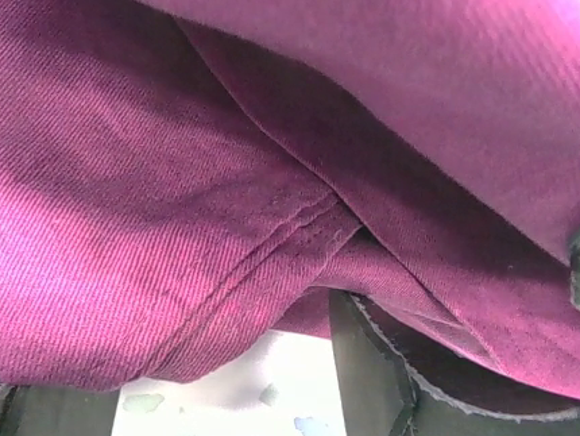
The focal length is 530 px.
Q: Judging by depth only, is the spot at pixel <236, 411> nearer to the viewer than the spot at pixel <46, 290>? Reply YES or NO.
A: NO
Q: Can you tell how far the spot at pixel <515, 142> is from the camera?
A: approximately 0.066 meters
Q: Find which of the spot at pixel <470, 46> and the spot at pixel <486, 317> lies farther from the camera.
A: the spot at pixel <486, 317>
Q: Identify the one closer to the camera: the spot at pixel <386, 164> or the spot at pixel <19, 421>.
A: the spot at pixel <19, 421>
